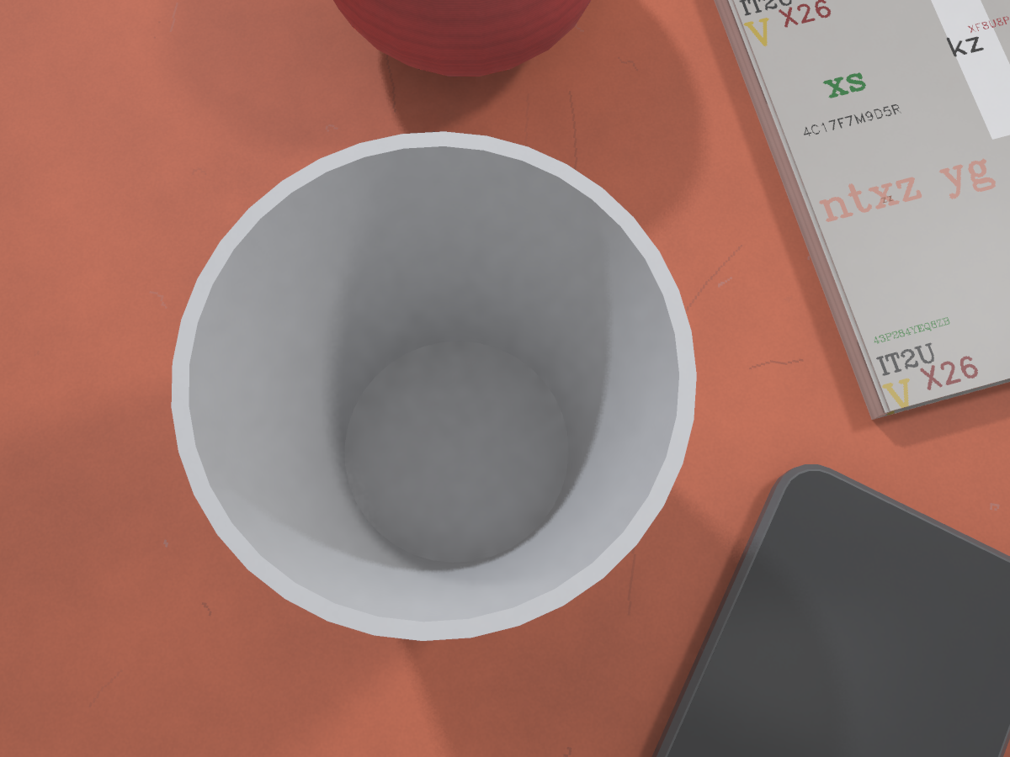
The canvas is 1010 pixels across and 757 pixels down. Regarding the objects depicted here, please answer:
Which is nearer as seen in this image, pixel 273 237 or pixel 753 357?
pixel 273 237

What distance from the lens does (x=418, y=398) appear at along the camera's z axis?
24.5 cm

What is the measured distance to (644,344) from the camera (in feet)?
0.589

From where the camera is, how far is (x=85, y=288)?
0.256 meters

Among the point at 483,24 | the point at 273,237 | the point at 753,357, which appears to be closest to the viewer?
the point at 273,237

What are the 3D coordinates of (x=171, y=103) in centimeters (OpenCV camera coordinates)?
(-9.6, -8.0, 27.0)

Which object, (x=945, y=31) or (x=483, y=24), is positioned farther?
(x=945, y=31)

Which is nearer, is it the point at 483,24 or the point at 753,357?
the point at 483,24

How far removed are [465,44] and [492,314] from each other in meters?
0.067

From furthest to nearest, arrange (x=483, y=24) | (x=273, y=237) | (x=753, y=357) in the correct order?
1. (x=753, y=357)
2. (x=483, y=24)
3. (x=273, y=237)

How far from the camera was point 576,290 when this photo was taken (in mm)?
199

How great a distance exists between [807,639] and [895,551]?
0.104 feet

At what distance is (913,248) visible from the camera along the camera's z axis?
0.249m

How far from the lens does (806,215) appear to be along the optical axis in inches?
10.02

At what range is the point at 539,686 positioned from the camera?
231 mm

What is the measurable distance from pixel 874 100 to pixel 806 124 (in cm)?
2.1

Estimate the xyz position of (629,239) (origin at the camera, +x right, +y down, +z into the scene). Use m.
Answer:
(0.022, -0.025, 0.169)

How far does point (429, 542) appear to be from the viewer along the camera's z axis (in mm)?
236

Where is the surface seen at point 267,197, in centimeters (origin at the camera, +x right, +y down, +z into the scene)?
(-4.3, -3.3, 17.1)

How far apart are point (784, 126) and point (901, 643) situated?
5.44 inches

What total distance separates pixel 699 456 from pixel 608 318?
0.069 m

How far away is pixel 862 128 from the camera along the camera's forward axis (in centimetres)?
25.8

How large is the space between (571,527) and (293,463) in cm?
6.2
